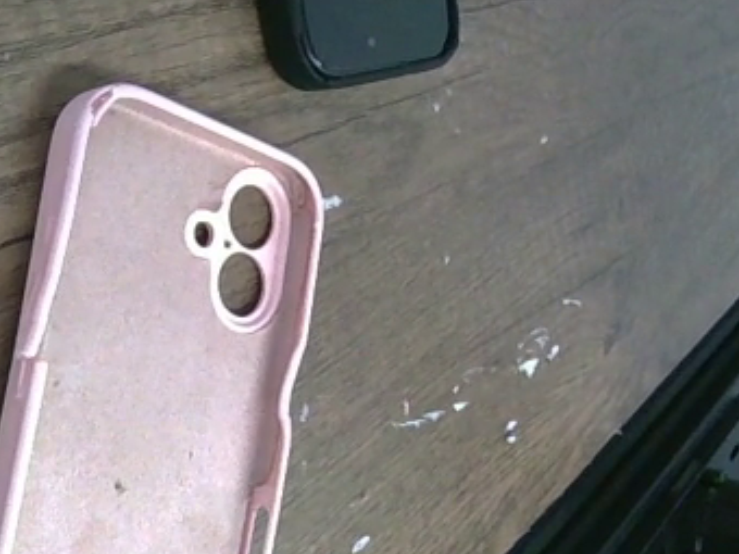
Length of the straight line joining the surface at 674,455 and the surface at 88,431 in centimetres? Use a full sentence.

The straight-line distance between the surface at 674,455 and the surface at 88,431 is 36 centimeters.

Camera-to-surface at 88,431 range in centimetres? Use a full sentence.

As far as I can tell, the surface at 88,431 is 18 centimeters from the camera.

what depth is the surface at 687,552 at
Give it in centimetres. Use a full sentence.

The z-distance from the camera to the surface at 687,552 is 44 centimeters.

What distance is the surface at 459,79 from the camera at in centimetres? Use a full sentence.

In camera coordinates, the surface at 459,79 has a depth of 30 centimeters.

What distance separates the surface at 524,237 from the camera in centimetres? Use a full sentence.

Measured from the camera, the surface at 524,237 is 33 centimeters away.

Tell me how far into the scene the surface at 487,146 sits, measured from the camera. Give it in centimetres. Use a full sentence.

Seen from the camera, the surface at 487,146 lies at a depth of 31 centimeters.

